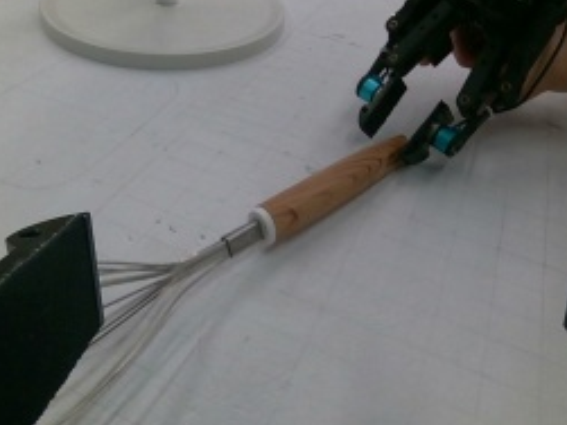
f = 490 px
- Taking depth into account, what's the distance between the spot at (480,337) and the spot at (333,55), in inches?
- 11.0 inches
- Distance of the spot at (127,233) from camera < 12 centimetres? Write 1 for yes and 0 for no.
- 0
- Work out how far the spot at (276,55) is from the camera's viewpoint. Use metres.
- 0.406 metres
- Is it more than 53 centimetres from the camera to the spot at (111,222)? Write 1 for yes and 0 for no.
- 0
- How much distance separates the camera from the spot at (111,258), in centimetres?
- 23.1 centimetres
